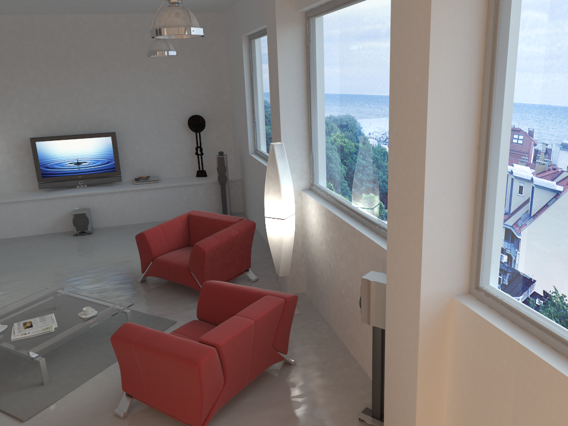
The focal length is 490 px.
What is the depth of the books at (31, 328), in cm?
446.9
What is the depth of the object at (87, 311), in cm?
467.0
